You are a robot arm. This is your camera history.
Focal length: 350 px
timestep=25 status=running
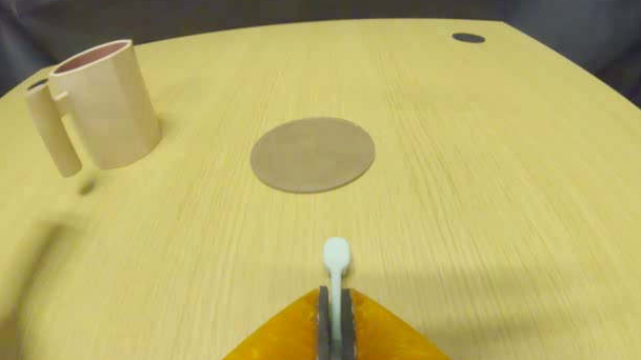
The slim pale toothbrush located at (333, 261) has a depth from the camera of 0.154 metres.
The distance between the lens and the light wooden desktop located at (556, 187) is 0.184 metres.
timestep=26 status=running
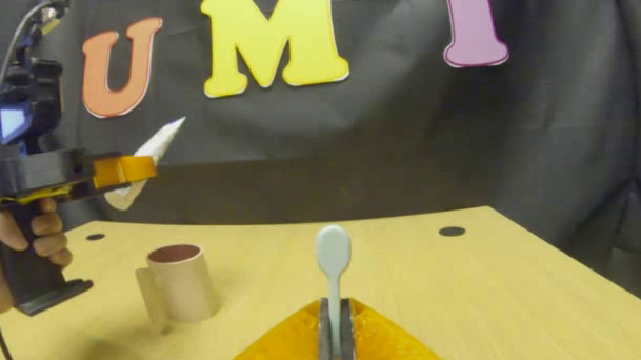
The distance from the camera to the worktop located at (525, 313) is 0.289 metres.
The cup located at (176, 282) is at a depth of 0.330 metres.
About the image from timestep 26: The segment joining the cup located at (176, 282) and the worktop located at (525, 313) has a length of 0.375 metres.
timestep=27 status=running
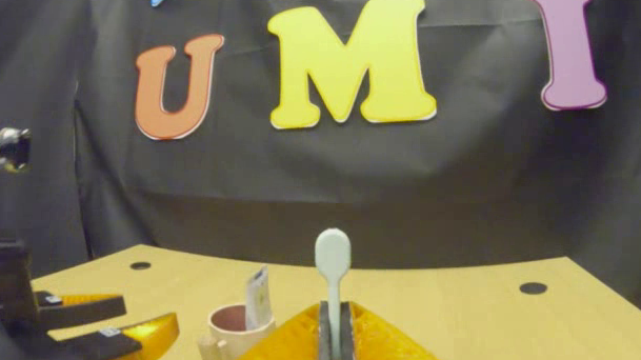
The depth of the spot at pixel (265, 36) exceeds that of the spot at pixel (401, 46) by 0.110 metres.
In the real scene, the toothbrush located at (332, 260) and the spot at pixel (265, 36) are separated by 0.734 metres, point to point.
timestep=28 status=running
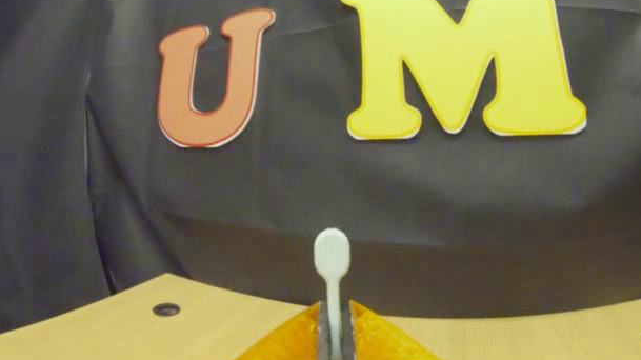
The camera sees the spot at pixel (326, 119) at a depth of 0.525 metres.
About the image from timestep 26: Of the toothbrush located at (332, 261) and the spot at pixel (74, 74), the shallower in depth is the toothbrush located at (332, 261).
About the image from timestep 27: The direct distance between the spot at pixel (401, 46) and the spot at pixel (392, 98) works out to 0.124 metres.
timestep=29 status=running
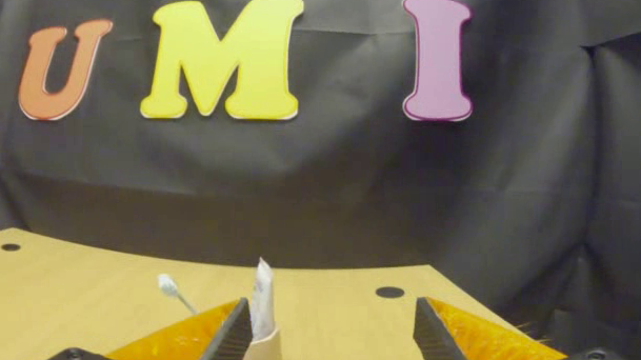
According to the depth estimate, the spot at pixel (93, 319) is 0.374 metres from the camera.
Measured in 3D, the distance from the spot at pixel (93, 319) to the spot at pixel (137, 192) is 0.352 metres.
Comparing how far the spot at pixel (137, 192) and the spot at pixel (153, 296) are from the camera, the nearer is the spot at pixel (153, 296).
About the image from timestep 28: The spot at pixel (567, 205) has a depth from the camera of 0.379 metres.
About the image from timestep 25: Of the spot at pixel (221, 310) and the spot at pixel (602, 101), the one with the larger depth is the spot at pixel (602, 101).
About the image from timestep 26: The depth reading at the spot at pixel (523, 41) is 0.583 metres.
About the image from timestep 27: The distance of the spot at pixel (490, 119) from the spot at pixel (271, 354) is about 0.601 metres.
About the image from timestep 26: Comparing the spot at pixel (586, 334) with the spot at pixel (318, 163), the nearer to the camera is the spot at pixel (586, 334).
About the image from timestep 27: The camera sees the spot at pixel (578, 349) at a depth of 0.274 metres.
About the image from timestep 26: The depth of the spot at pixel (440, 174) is 0.716 metres.
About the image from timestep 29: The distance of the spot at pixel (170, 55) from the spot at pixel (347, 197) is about 0.523 metres.
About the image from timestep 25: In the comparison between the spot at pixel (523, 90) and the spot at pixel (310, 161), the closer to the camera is the spot at pixel (310, 161).
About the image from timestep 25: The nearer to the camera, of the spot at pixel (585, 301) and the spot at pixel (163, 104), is the spot at pixel (585, 301).
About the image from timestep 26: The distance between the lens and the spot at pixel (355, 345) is 0.107 metres.
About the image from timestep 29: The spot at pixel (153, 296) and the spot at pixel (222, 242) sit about 0.232 metres from each other.
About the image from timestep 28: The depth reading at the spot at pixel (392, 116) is 0.478 metres.
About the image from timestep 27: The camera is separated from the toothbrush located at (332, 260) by 0.147 metres.
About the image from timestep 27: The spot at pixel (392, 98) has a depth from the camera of 0.638 metres.
